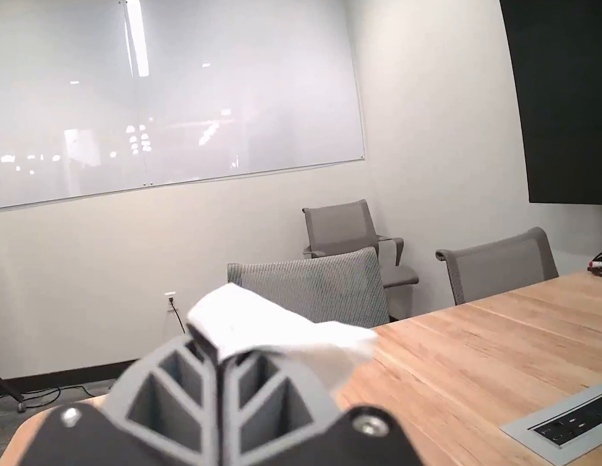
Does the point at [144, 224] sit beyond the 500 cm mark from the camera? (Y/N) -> N
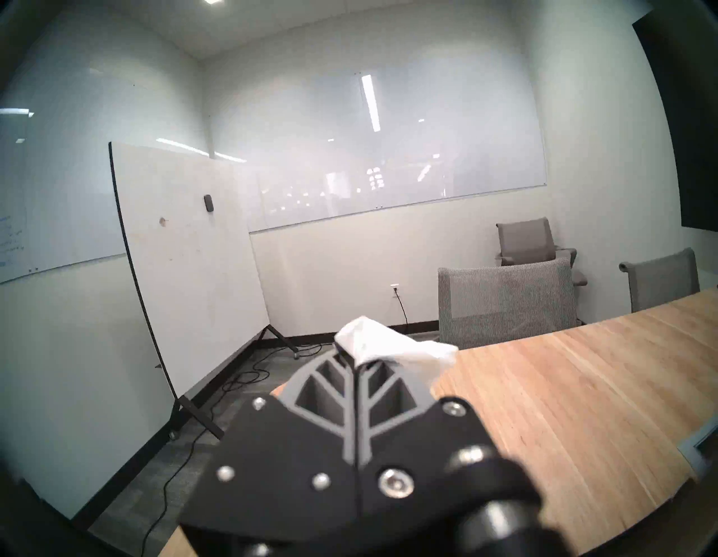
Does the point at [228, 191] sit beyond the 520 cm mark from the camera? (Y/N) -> N
